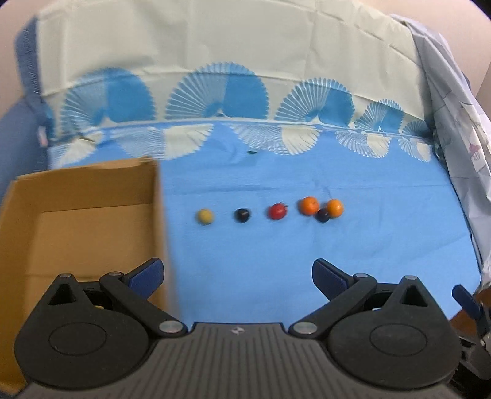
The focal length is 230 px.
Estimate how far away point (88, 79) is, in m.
0.392
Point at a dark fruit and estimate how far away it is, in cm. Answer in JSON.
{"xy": [241, 215], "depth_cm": 40.7}
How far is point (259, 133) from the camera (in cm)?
56.4
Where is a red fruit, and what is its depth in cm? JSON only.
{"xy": [278, 211], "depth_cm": 41.7}
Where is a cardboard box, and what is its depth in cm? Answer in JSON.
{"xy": [83, 215], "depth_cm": 34.3}
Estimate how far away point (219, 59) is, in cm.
46.5
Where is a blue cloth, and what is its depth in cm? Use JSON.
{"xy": [307, 245], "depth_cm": 40.1}
